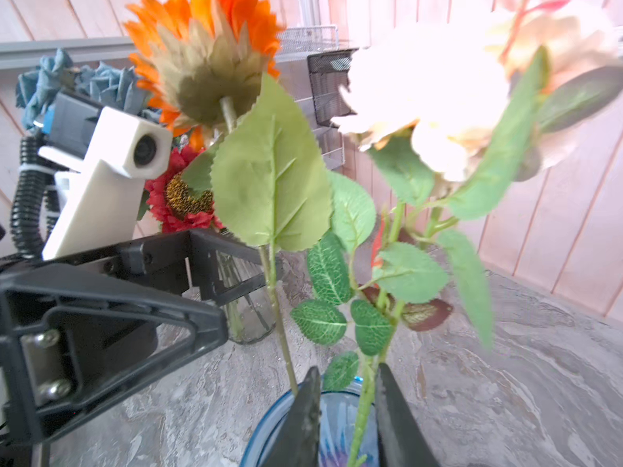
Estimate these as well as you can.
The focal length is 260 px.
**From the camera's view, to which side is the red sunflower displaced from the gripper, left or right?**
Left.

**If pixel size alone were used to judge real size, would that method overestimate or underestimate the broad green leaf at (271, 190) relative to the red sunflower?**
Overestimate.

**If someone crossed the red sunflower over to the gripper's opposite side, would it move left or right as seen by the camera?**
Right.

